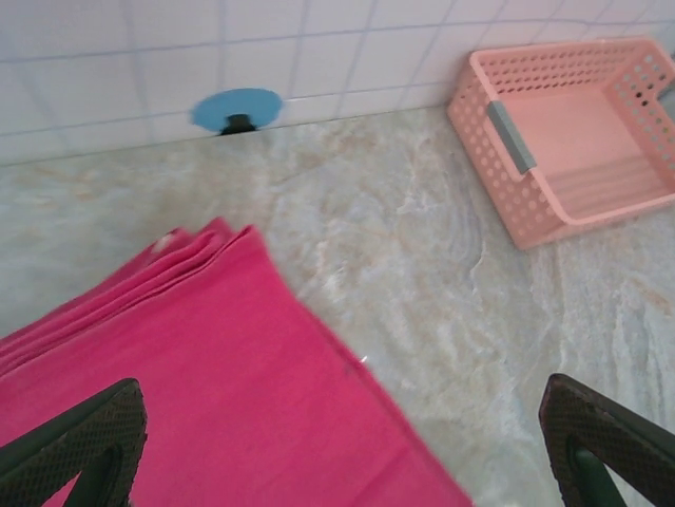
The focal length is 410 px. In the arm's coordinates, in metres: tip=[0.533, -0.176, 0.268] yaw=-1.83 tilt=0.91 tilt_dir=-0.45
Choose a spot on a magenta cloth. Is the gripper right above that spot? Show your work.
Magenta cloth: at (268, 416)
Spot straight below the gripper: (267, 429)
Offset right in the image ≈ 0.000 m
Offset up in the image ≈ 0.009 m
Image right, in the arm's axes = (cos(yaw), sin(yaw)) = (cos(-1.83), sin(-1.83)) = (-0.256, -0.967)
Image up, in the arm's axes = (-sin(yaw), cos(yaw)) = (0.967, -0.256)
Move = offset right * image right + offset up * image up = 0.000 * (-0.256, -0.967) + 0.009 * (0.967, -0.256) = (0.009, -0.002) m
New position = tip + move = (0.533, -0.176) + (0.009, -0.002) = (0.542, -0.178) m
Length of the move = sqrt(0.009^2 + (-0.002)^2) = 0.009 m
Lined up (within 0.02 m)? 0.009 < 0.02, so yes
